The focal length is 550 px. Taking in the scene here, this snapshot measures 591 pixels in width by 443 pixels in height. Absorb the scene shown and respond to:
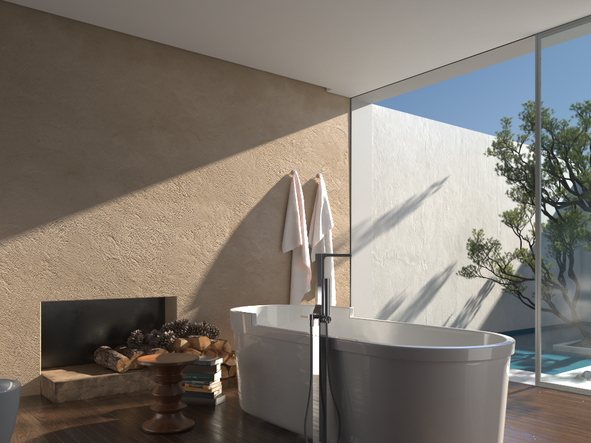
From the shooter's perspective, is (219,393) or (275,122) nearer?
(219,393)

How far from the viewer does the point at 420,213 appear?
725 cm

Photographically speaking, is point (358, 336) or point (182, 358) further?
point (358, 336)

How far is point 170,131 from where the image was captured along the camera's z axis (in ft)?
16.8

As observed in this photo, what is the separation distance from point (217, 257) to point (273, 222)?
2.52ft

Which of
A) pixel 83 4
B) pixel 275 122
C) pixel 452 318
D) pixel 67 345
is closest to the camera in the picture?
pixel 83 4

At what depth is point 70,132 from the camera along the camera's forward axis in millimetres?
4567

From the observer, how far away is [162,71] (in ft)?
16.8

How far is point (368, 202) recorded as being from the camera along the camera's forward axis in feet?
21.8

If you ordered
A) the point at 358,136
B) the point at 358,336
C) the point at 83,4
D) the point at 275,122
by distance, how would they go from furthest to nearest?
the point at 358,136, the point at 275,122, the point at 83,4, the point at 358,336

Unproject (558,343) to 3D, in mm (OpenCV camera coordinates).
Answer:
(2173, 1004, 4425)

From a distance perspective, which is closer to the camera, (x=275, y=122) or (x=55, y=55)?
(x=55, y=55)

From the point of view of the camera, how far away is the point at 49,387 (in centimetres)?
408

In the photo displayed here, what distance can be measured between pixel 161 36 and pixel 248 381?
10.1 feet

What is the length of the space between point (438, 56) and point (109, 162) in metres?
3.17

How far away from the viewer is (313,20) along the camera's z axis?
455cm

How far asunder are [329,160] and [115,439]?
4011 millimetres

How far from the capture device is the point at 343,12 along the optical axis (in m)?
4.39

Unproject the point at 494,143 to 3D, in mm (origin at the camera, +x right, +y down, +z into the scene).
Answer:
(2759, -1072, 7642)

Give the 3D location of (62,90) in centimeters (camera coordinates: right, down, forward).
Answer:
(-189, -106, 455)

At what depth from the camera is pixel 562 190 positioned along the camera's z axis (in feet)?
14.8

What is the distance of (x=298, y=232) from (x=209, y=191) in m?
1.06

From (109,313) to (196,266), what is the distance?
886 mm
